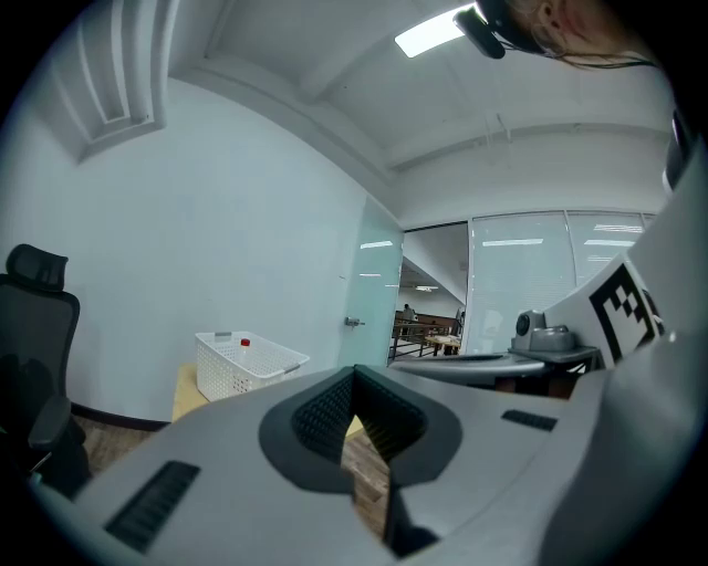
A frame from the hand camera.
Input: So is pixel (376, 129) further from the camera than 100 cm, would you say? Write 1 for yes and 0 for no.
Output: 1
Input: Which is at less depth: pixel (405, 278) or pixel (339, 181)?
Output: pixel (339, 181)
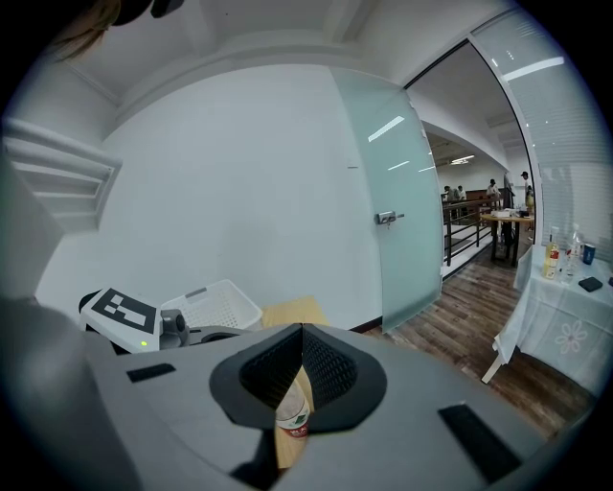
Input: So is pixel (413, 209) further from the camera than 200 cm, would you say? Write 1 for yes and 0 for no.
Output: 0
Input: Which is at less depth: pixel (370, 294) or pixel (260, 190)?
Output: pixel (260, 190)
